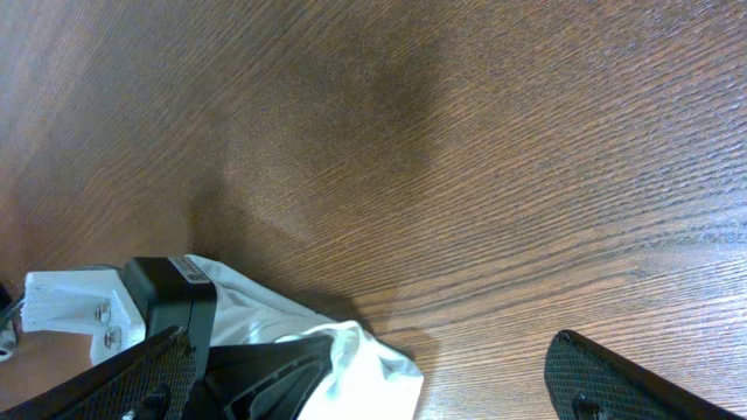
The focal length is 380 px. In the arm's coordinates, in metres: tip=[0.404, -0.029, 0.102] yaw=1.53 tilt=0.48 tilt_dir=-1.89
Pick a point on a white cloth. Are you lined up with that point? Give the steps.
White cloth: pixel (369, 390)
Where the gripper would land: (470, 220)
Offset right in the image ≈ -0.047 m
Offset up in the image ≈ -0.113 m
Image right, in the arm's axes = (cos(yaw), sin(yaw)) = (cos(1.53), sin(1.53)) = (0.041, 0.999)
Image up, in the arm's axes = (-sin(yaw), cos(yaw)) = (-0.999, 0.041)
Move = offset right · image right + offset up · image up = -0.047 · (0.041, 0.999) + (-0.113) · (-0.999, 0.041) = (0.111, -0.052) m
New position = tip + move = (0.404, -0.029) + (0.111, -0.052) = (0.515, -0.081) m
Length of the move = √(0.111² + (-0.052)²) = 0.123 m
Lined up (within 0.02 m)? 0.123 ≥ 0.02, so no
